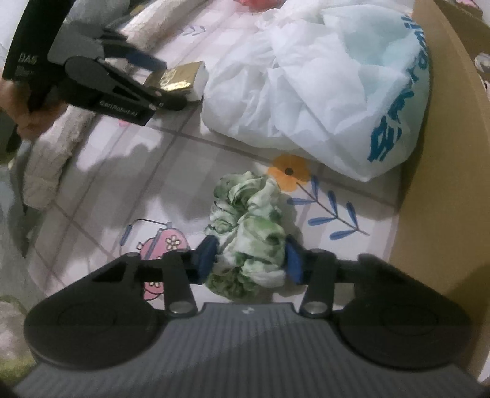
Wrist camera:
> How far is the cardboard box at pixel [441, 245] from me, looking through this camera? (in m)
The cardboard box at pixel [441, 245] sits about 0.081 meters away.
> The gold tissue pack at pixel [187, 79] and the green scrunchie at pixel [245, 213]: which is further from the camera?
I think the gold tissue pack.
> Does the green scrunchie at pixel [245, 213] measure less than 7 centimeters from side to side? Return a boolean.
True
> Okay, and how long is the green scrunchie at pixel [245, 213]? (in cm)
7.6 centimeters or so.
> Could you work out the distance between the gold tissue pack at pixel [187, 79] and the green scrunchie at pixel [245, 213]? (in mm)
Somewhere around 161 millimeters.
